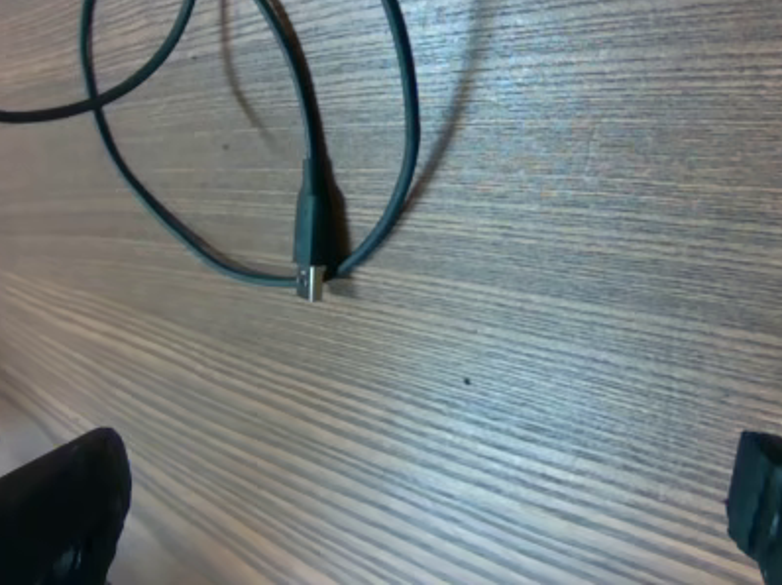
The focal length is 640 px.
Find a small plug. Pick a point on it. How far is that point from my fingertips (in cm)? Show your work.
Where the fingertips would meet: pixel (438, 463), depth ≈ 9.5 cm
Small plug: pixel (317, 220), depth ≈ 21.7 cm
Ahead = object depth - fingertip depth = 21.7 - 9.5 = 12.2 cm
Right of the fingertips ≈ -4.1 cm
Down from the fingertips ≈ -3.8 cm
Straight-line distance = √(ahead² + right² + down²) = √(12.2² + (-4.1)² + (-3.8)²) = 13.4 cm
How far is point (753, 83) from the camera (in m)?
0.136
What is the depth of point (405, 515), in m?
0.231
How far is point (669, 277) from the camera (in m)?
0.155
